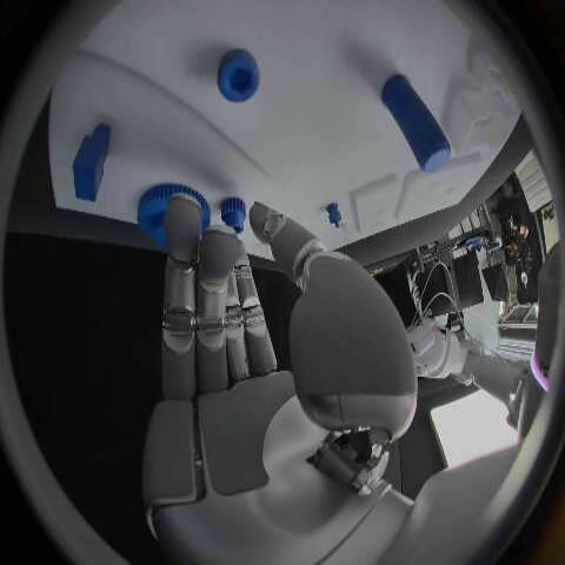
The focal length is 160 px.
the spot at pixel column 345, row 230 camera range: 22.6 cm
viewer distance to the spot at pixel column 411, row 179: 11.9 cm
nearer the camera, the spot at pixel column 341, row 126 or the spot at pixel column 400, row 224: The spot at pixel column 341, row 126
